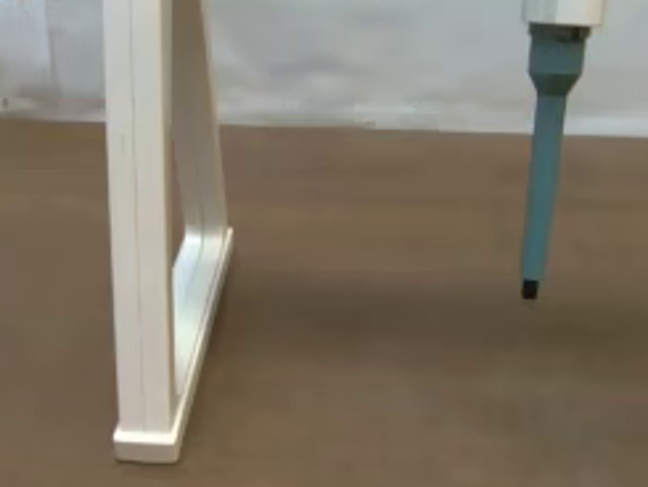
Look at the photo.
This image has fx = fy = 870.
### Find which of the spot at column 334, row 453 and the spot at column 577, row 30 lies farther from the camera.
The spot at column 334, row 453, it's more distant.

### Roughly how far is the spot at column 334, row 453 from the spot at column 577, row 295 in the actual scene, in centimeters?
Around 17.1 cm.

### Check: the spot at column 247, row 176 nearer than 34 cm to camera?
no

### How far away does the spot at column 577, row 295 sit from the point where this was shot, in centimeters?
44.9 cm, roughly.

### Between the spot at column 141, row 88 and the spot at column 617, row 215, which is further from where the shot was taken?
The spot at column 617, row 215 is deeper.

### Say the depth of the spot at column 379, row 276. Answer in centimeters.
That's 46.0 cm.

